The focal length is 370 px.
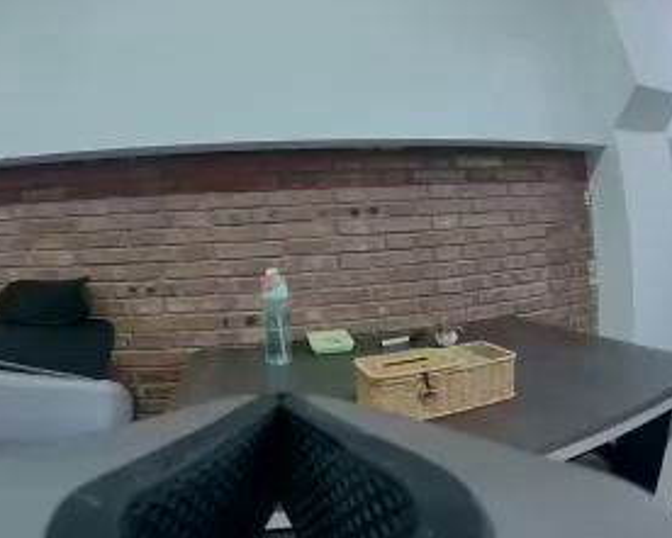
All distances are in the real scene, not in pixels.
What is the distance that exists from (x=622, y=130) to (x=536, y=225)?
0.576m

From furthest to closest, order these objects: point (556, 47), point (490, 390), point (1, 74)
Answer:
point (556, 47)
point (1, 74)
point (490, 390)

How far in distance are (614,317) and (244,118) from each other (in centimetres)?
171.7

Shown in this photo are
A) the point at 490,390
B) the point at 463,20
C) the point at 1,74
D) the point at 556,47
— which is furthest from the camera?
the point at 556,47

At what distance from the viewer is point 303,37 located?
3.546ft

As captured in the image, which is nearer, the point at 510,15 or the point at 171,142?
the point at 171,142

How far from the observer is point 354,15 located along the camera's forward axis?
1.118m

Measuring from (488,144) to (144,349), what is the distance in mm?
1453

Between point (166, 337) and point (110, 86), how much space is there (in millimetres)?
861

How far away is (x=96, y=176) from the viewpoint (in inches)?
42.73

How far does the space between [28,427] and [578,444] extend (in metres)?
0.717

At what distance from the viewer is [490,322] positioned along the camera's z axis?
4.500ft

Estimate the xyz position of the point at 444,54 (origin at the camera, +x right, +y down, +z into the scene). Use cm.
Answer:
(41.9, -77.6, 120.5)

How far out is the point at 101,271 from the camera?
1.108 meters

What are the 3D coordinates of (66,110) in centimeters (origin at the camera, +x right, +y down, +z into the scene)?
(-86.2, -49.5, 92.3)

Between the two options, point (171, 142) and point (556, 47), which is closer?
point (171, 142)

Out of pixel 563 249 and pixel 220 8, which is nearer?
pixel 220 8

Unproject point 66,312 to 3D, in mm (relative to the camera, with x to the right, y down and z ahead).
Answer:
(-817, 157, 959)

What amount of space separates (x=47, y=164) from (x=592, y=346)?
1.847m

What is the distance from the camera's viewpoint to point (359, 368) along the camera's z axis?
71.4cm

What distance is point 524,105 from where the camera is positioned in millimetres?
1285

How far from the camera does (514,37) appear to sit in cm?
127.6

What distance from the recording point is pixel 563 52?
52.36 inches
